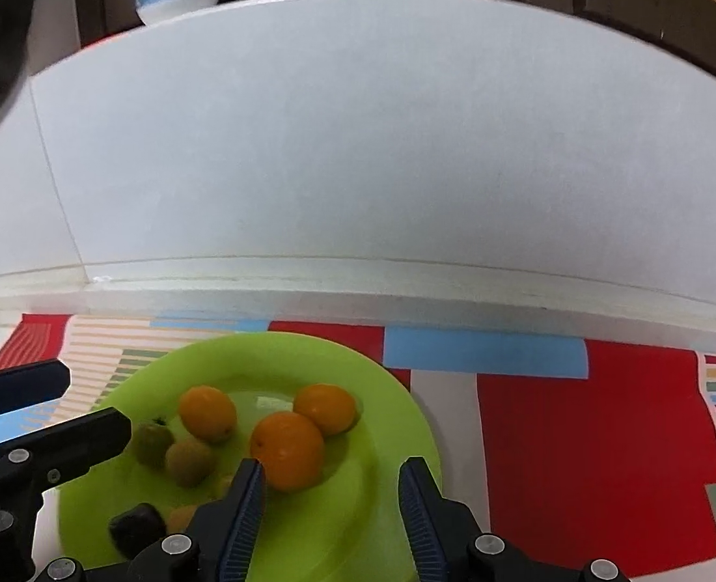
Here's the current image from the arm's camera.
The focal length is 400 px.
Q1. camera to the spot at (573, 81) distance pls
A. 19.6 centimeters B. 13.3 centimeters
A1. A

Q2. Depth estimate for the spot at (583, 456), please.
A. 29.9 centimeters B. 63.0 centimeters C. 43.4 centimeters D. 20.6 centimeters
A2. D

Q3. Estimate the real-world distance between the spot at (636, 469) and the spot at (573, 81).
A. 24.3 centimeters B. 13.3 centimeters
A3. A

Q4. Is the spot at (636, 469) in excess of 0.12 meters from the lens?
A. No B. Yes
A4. B

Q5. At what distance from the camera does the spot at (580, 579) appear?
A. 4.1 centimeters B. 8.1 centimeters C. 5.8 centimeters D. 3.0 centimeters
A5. C

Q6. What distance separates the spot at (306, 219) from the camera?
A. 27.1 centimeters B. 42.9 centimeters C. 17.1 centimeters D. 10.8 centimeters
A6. A

